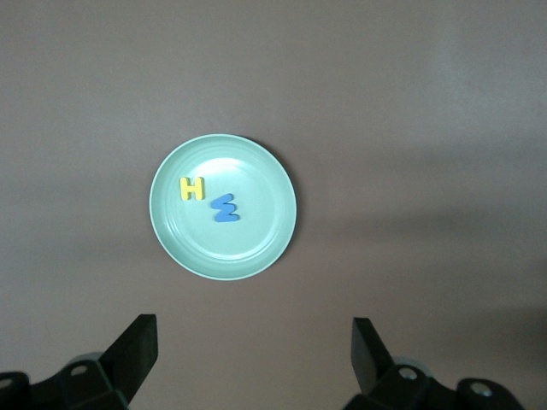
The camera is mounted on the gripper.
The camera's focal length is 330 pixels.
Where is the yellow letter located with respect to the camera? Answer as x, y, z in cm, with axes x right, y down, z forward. [-12.3, -2.8, 45.6]
